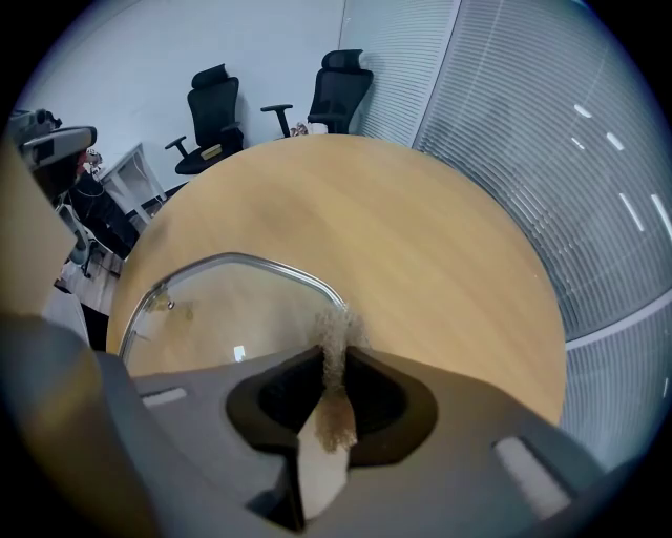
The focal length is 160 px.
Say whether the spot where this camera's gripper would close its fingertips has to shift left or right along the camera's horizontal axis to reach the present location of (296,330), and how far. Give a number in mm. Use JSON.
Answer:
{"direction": "left", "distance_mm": 31}

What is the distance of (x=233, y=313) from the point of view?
0.139 metres

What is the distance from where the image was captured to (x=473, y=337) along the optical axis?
156 millimetres

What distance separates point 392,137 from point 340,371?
114.3 cm

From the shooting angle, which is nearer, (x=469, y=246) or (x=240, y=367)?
(x=240, y=367)

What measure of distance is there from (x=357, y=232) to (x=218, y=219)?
206mm

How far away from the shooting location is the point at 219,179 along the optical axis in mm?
252

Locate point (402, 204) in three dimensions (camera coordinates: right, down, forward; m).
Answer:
(0.116, -0.115, 0.264)

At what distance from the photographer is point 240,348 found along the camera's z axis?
0.409 ft

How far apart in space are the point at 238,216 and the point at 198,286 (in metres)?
0.113

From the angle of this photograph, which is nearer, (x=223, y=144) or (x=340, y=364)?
(x=340, y=364)

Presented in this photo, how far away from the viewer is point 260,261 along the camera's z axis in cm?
16.7

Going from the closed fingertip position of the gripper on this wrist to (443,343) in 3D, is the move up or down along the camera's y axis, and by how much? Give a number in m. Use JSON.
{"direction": "down", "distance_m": 0.031}

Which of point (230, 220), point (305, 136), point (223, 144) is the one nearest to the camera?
point (230, 220)

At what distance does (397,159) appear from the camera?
1.248ft

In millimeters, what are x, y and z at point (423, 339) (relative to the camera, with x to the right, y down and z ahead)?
(92, 77, 150)

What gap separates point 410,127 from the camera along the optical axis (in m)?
0.636

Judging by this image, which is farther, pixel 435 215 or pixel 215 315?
pixel 435 215

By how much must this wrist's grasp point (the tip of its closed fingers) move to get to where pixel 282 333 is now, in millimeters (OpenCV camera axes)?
(-44, 8, 31)

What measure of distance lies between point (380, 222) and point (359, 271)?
0.095 meters

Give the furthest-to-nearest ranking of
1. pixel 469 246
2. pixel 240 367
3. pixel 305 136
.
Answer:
pixel 305 136, pixel 469 246, pixel 240 367

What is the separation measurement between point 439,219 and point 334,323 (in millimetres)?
275

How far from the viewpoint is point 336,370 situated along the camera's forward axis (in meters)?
0.097

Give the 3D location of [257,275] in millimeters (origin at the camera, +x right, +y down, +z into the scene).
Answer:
(-86, 8, 161)

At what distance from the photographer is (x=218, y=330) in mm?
128

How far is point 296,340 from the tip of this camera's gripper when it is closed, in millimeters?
44

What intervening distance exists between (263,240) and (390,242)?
0.552 feet
